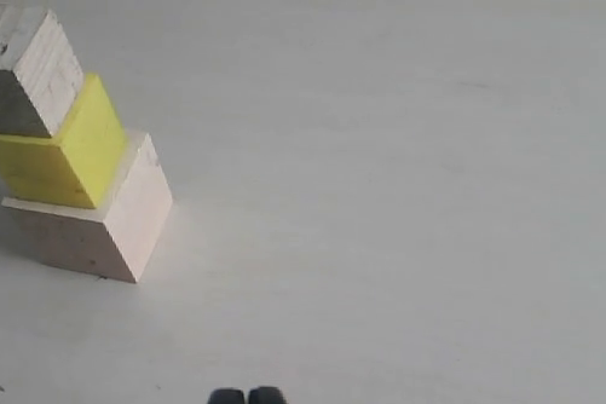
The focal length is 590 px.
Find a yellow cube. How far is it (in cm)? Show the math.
Position in the image: (67, 168)
Edge pixels: (6, 183), (121, 125)
Size in the image = √((121 − 6)² + (183 − 125)²) = 129 px
Physical size ≈ 8.4 cm
Distance = focal length × physical size / size in the image = 590 × 8.4 / 129 = 38.4 cm
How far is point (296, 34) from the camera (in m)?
0.580
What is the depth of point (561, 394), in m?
0.363
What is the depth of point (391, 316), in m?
0.406
